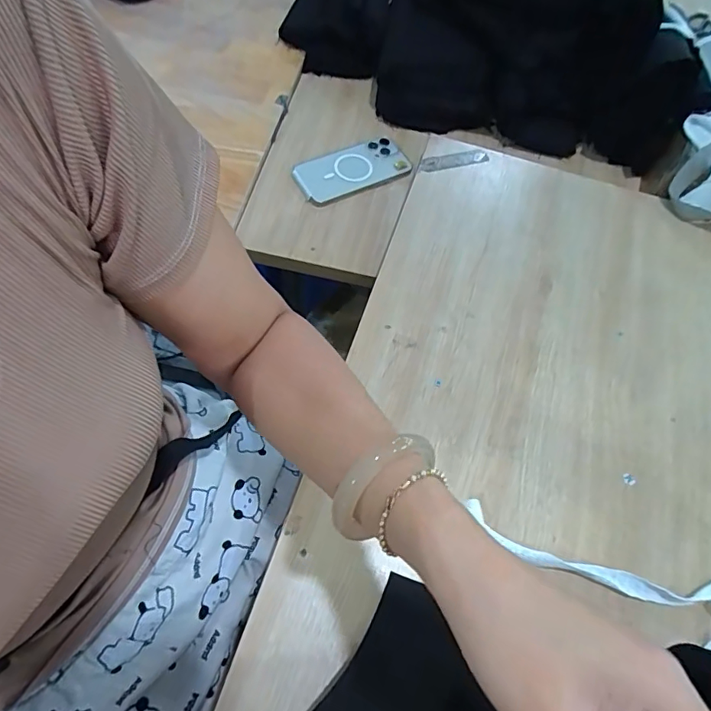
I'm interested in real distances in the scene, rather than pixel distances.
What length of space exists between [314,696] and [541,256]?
0.518m

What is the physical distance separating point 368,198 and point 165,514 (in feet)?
1.560

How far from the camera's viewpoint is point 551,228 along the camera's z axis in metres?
0.620

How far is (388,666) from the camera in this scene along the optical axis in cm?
33.8

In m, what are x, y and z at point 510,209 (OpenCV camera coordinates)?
(0.197, -0.186, 0.624)

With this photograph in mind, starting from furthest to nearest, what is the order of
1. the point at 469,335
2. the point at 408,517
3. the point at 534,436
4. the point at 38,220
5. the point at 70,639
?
1. the point at 469,335
2. the point at 534,436
3. the point at 70,639
4. the point at 408,517
5. the point at 38,220

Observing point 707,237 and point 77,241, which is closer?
point 77,241

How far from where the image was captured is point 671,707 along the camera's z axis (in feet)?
0.565

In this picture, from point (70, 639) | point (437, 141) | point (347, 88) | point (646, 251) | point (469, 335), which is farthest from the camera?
point (347, 88)

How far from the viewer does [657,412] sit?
516 millimetres

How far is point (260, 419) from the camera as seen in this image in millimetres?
340

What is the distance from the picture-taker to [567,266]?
598 millimetres

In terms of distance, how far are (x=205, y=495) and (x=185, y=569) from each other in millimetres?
62

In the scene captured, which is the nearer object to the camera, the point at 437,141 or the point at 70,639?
the point at 70,639

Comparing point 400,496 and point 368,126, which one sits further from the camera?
point 368,126

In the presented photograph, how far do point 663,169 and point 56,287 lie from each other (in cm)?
76.7

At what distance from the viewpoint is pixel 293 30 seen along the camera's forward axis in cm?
77.2

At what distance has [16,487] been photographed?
21.0 centimetres

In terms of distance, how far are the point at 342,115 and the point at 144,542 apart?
2.167 feet

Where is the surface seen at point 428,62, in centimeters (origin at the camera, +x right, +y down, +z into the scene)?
(10.7, -42.8, 71.4)

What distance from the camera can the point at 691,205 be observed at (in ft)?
2.086

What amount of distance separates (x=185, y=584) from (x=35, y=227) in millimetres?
320

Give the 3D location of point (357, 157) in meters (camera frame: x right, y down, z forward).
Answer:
(0.003, -0.284, 0.699)
